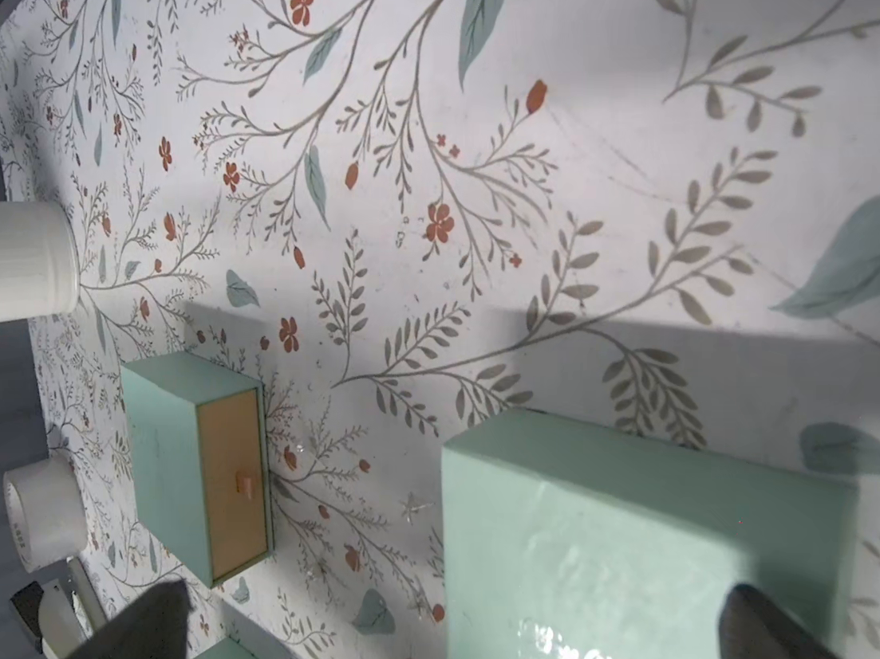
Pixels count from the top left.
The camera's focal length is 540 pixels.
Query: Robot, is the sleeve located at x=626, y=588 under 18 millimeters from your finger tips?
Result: no
